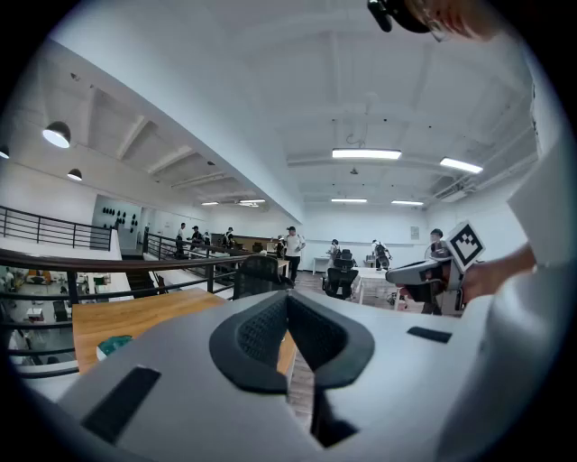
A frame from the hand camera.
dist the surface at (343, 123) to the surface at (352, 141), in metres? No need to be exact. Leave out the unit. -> 0.6
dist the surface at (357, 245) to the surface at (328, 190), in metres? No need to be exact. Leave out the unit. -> 2.7
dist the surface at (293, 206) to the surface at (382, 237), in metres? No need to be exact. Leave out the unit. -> 4.2
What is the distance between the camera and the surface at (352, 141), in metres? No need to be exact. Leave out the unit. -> 2.7
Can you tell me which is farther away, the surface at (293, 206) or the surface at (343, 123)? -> surface at (293, 206)
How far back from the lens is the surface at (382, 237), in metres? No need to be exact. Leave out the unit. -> 5.2
